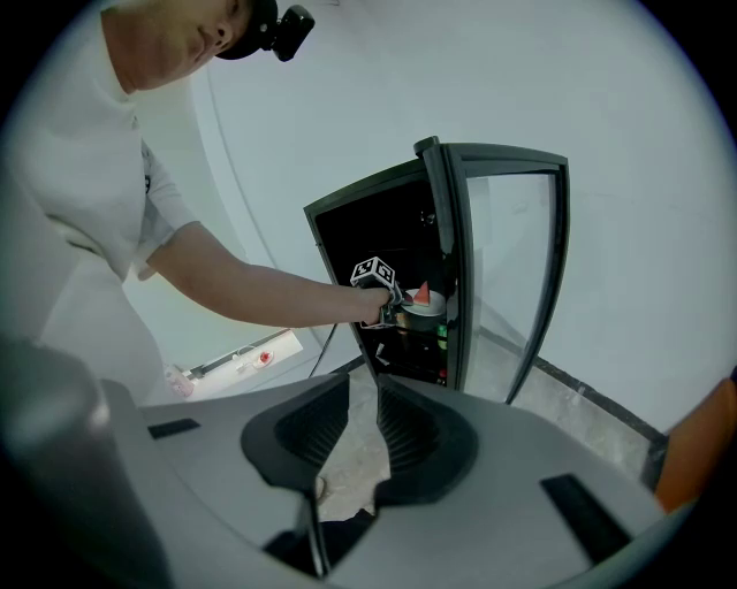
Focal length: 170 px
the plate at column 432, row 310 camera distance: 50.5 centimeters
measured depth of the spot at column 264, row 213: 65.2 centimeters
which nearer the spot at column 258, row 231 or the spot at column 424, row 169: The spot at column 424, row 169
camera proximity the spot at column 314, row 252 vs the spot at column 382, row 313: The spot at column 382, row 313
